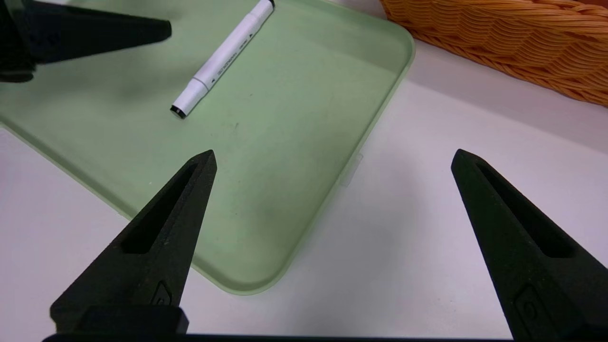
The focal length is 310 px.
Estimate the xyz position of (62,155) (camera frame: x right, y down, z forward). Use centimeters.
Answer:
(-22.8, -1.7, 28.6)

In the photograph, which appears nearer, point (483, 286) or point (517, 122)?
point (483, 286)

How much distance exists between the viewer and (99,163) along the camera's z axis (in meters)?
0.277

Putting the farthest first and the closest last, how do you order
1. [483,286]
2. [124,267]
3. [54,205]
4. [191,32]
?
[191,32] → [54,205] → [483,286] → [124,267]

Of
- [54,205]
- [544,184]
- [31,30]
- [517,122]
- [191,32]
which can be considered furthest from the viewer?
[191,32]

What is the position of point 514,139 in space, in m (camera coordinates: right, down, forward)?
(0.164, -0.027, 0.242)

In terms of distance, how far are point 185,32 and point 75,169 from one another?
0.173m

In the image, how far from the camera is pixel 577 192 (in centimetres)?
22.2

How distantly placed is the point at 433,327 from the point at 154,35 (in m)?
0.265

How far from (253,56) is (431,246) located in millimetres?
233

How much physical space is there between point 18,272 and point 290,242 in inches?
8.88

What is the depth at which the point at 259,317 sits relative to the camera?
21.6 centimetres

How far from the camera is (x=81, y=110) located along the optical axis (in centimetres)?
30.2

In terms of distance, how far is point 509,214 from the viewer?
8.2 centimetres

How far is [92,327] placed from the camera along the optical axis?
55mm

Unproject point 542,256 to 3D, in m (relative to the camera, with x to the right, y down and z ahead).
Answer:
(0.054, 0.019, 0.070)

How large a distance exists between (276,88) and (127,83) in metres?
0.156

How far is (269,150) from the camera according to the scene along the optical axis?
261 mm

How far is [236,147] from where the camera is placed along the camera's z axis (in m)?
0.266

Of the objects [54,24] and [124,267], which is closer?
[124,267]

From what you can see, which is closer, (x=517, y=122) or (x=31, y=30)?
(x=31, y=30)

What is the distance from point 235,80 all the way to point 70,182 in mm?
175

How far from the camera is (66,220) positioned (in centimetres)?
26.2
